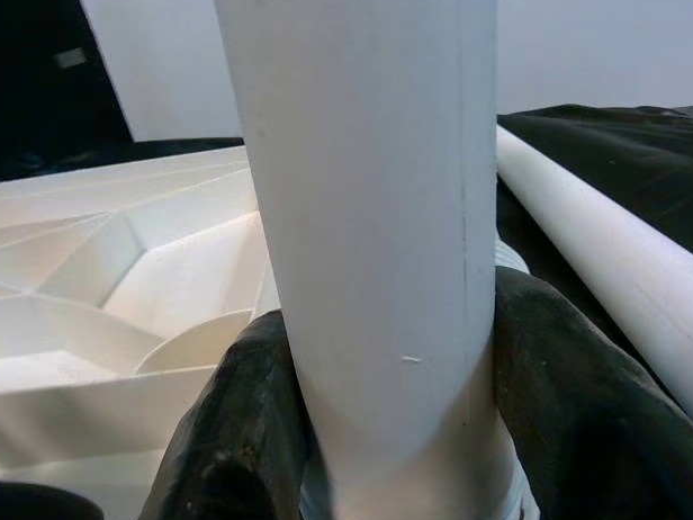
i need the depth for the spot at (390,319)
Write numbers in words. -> Six centimetres.
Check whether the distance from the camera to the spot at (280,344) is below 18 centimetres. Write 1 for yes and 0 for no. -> 1
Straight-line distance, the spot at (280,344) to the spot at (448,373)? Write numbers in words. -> Three centimetres.
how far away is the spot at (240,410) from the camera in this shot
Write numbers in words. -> Six centimetres.
